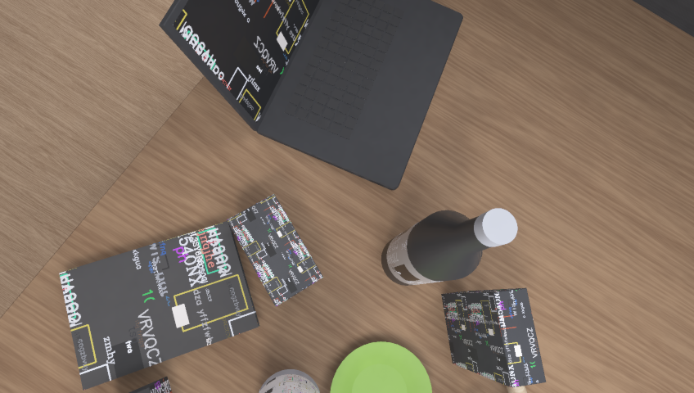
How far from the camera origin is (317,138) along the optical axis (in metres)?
0.64

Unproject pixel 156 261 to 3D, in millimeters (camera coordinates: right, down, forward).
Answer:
(-260, 89, 562)

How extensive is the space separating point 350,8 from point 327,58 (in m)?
0.11

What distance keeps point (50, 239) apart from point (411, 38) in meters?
1.32

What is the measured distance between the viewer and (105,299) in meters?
0.54

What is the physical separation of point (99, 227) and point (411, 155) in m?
0.48

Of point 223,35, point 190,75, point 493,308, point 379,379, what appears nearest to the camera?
point 493,308

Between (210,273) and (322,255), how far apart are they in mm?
160

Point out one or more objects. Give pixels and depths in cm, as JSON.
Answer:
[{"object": "book", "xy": [156, 303], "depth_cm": 55.0}, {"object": "laptop", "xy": [324, 72], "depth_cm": 67.2}, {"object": "box", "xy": [275, 250], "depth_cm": 53.3}]

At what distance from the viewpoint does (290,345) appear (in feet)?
1.89

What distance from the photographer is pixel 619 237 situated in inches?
26.67

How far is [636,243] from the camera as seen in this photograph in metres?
0.68

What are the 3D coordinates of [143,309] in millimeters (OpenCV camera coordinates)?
(-270, 149, 546)

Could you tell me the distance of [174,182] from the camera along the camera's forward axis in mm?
613

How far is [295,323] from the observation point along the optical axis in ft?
1.92

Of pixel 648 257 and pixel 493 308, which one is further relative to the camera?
pixel 648 257

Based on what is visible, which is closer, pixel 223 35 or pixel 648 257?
pixel 223 35

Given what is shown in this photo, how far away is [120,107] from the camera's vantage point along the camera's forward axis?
58.40 inches
